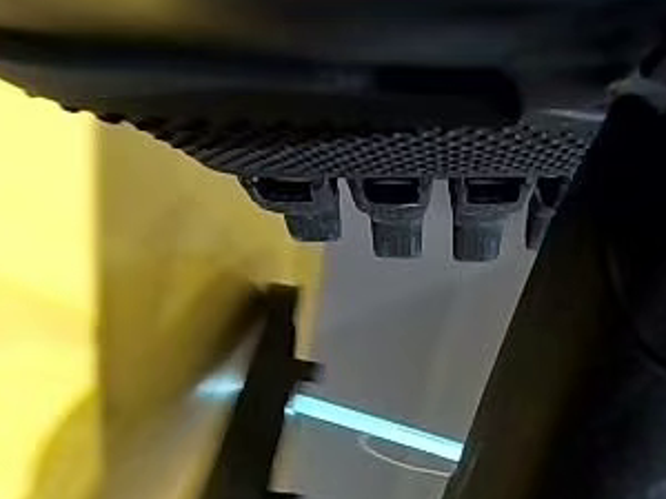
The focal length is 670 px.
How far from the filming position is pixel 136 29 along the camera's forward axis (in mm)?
68

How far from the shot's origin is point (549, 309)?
6.8 cm

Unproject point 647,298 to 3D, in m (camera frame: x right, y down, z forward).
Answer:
(0.028, 0.004, 0.057)

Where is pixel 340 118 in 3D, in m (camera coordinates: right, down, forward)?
(0.001, -0.014, 0.075)

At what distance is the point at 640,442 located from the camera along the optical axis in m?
0.060

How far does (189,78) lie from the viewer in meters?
0.073

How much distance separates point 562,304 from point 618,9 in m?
0.028

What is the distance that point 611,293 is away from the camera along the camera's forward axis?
0.196 ft

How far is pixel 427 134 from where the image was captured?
0.289ft

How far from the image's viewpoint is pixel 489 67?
0.062m

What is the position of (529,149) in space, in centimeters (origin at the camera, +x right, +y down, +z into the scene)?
(2.8, -1.5, 9.5)

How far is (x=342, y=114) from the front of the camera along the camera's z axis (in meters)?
0.075

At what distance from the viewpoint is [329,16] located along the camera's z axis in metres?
0.060

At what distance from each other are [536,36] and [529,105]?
1.2 centimetres
